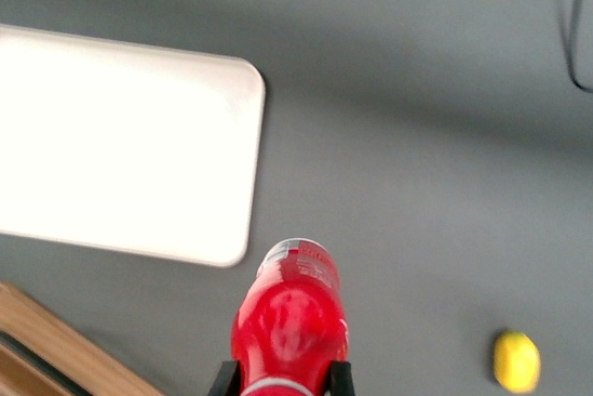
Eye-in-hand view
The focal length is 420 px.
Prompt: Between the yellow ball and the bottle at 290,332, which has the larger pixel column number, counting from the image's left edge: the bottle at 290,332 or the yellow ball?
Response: the yellow ball

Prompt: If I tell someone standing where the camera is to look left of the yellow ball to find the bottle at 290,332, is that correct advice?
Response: yes

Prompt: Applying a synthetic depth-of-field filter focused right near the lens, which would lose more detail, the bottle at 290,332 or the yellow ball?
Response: the yellow ball

